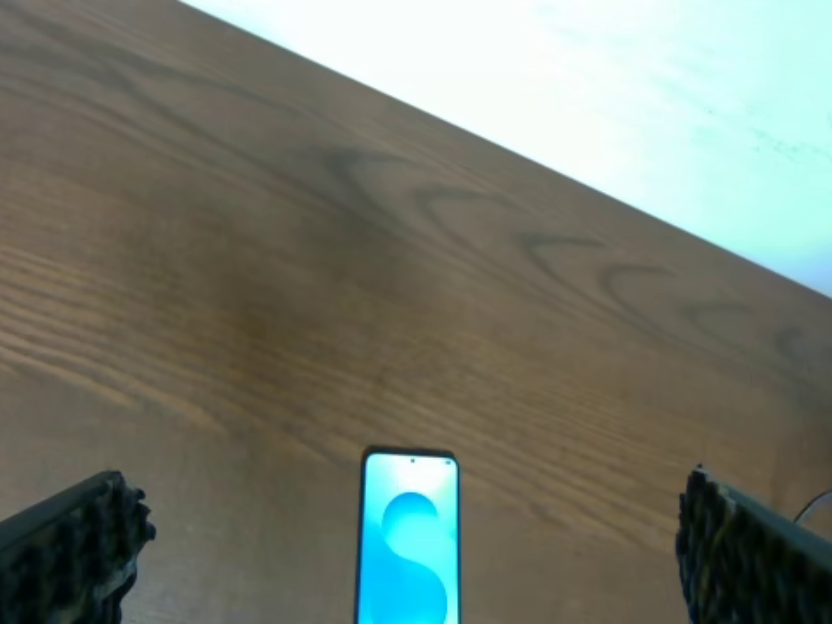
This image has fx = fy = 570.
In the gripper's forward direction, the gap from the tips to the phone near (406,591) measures 19 centimeters.
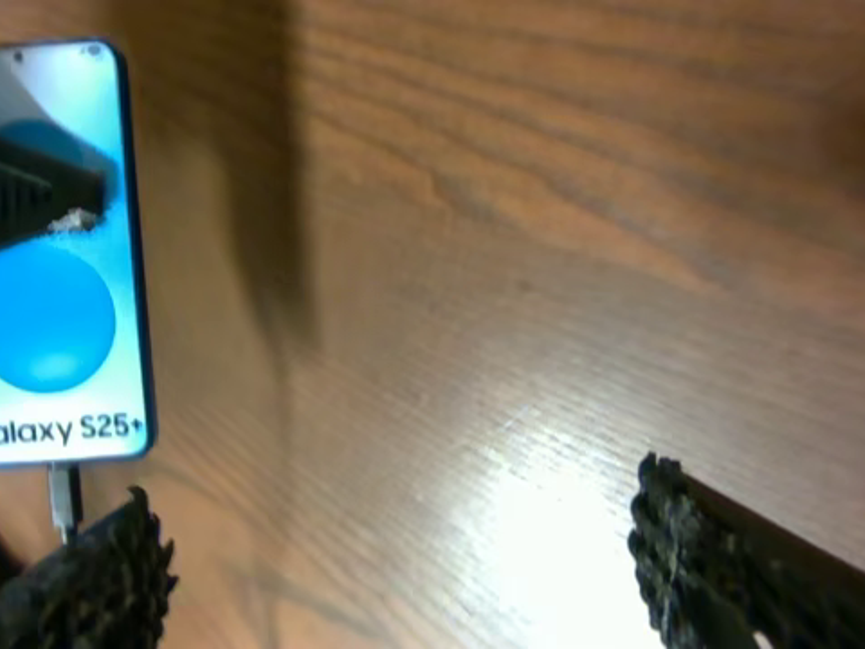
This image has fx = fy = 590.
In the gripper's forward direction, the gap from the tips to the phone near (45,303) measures 12 centimeters.
